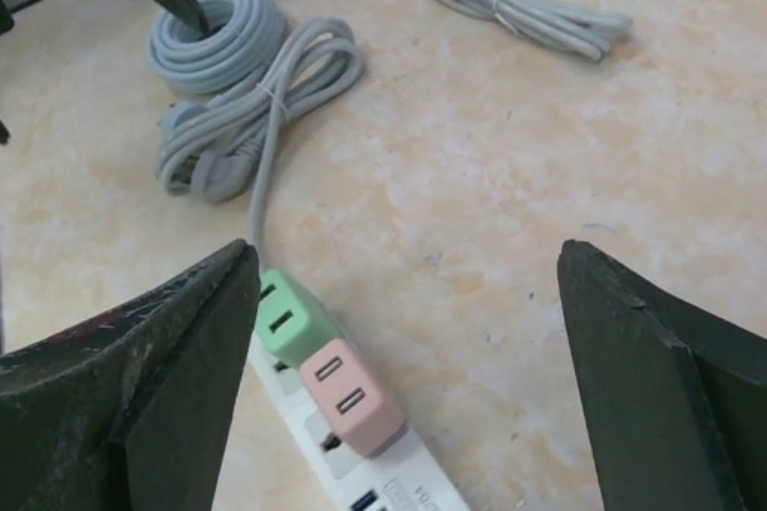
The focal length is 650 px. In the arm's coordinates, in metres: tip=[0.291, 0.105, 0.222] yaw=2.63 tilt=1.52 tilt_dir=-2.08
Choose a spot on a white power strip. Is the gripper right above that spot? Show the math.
White power strip: at (395, 486)
Going straight down, the gripper lands at: (473, 467)
Gap right in the picture ≈ -0.034 m
Gap up in the picture ≈ -0.012 m
Picture right, in the arm's axes = (cos(yaw), sin(yaw)) = (cos(2.63), sin(2.63)) = (-0.872, 0.490)
Picture up, in the arm's axes = (-sin(yaw), cos(yaw)) = (-0.490, -0.872)
Move = gap right · picture right + gap up · picture up = -0.034 · (-0.872, 0.490) + (-0.012) · (-0.490, -0.872) = (0.036, -0.006) m
Target = tip + move = (0.291, 0.105) + (0.036, -0.006) = (0.327, 0.099) m
Length of the move = √(0.036² + (-0.006)²) = 0.036 m
Lined up (within 0.02 m)? 0.036 ≥ 0.02, so no
